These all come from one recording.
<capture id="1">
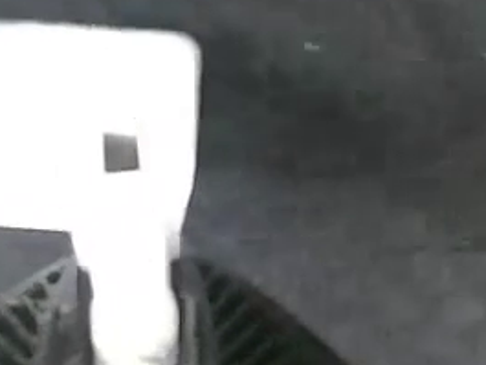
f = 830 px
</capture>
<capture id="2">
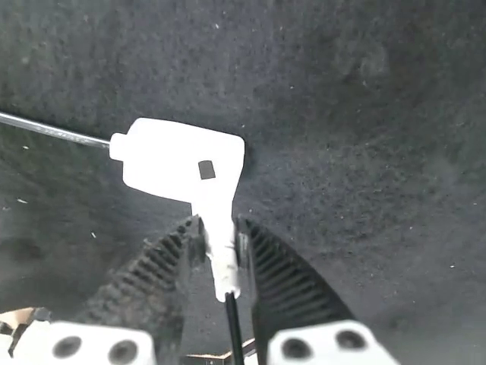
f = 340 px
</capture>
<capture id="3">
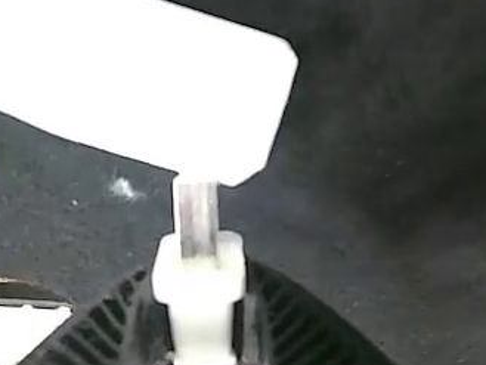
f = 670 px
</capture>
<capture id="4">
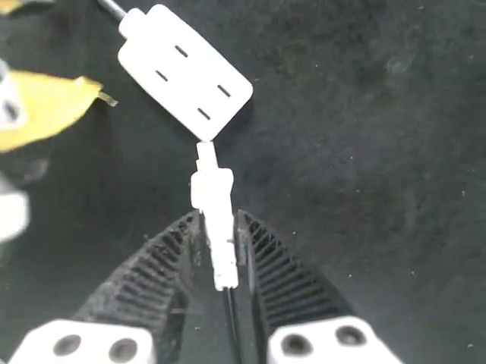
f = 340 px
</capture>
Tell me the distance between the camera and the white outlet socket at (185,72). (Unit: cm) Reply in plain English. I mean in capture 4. Roughly 13.1 cm from the viewpoint.
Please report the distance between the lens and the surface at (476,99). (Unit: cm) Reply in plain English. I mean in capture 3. I'd say 10.9 cm.
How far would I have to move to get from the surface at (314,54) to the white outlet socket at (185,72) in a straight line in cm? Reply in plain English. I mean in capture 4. That's roughly 5.7 cm.
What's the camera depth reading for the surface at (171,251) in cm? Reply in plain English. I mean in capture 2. I'd say 10.5 cm.
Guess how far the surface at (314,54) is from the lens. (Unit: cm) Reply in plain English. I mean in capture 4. About 14.8 cm.
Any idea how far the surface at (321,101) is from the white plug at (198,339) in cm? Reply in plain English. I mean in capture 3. Looks like 4.8 cm.
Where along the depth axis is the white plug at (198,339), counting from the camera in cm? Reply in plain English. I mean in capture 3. Approximately 12.2 cm.
